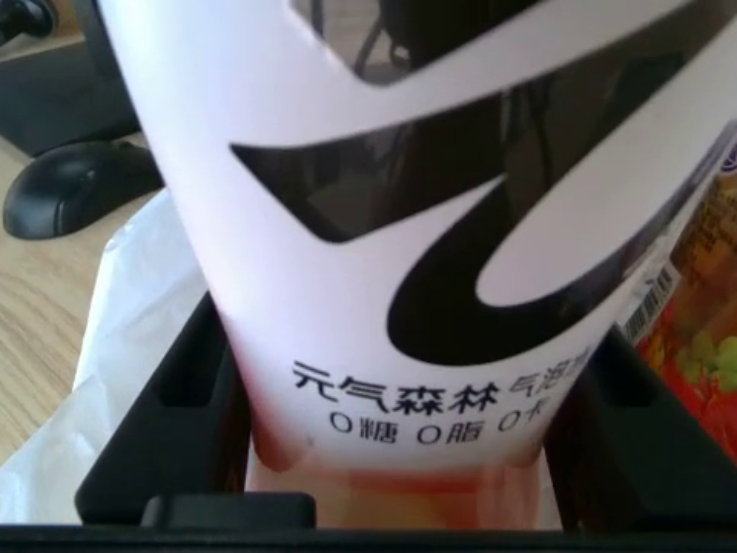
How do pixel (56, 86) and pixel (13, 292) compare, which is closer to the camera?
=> pixel (13, 292)
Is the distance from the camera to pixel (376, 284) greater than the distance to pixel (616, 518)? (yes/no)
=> no
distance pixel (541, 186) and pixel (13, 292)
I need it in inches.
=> 10.6 inches
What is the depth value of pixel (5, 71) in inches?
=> 17.8 inches
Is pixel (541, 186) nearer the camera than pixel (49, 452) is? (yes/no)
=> yes
